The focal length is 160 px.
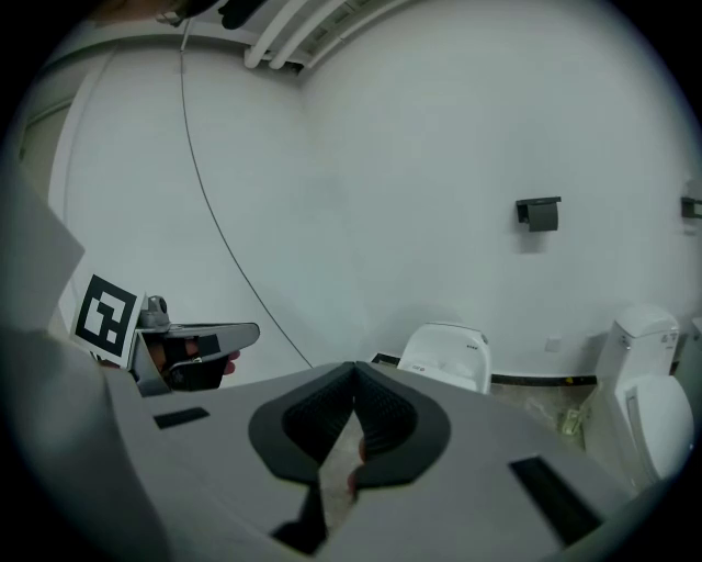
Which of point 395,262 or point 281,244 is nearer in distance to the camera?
point 281,244

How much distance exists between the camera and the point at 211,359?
12.8 centimetres

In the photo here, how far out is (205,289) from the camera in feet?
1.794

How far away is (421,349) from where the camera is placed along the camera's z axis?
73.2cm

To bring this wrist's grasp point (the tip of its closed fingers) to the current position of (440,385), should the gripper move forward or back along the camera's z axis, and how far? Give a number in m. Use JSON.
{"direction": "back", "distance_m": 0.038}

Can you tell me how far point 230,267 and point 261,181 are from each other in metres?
0.479

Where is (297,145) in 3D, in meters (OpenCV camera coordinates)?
(-0.375, -0.903, 0.888)

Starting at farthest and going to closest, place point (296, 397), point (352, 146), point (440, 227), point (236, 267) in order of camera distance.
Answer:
1. point (352, 146)
2. point (440, 227)
3. point (236, 267)
4. point (296, 397)

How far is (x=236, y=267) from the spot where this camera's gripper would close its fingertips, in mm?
761

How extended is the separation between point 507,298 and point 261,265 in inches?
48.63

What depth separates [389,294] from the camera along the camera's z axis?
42.92 inches

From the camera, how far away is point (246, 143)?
644mm

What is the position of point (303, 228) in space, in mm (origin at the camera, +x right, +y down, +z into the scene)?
(-300, -307, 928)

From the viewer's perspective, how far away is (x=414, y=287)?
0.964 metres

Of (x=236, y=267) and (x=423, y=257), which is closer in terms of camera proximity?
(x=236, y=267)

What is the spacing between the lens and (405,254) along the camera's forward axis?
36.43 inches

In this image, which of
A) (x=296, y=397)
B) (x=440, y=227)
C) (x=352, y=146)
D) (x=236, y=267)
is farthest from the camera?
(x=352, y=146)

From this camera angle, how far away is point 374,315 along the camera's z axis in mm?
1235

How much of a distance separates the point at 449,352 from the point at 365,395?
0.743 m

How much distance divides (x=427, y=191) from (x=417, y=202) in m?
0.076

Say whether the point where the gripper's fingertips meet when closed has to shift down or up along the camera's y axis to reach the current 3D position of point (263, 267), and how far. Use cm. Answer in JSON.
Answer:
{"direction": "up", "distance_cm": 11.9}

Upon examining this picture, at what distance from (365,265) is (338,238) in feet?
0.883

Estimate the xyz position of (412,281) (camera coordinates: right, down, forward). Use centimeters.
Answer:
(35.3, 0.5, 95.7)

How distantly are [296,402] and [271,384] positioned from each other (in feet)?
0.071

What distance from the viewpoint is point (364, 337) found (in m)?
1.293

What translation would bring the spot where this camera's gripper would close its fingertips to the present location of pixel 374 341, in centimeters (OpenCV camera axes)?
(18.1, 46.4, 123.5)

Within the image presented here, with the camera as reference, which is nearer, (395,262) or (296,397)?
(296,397)
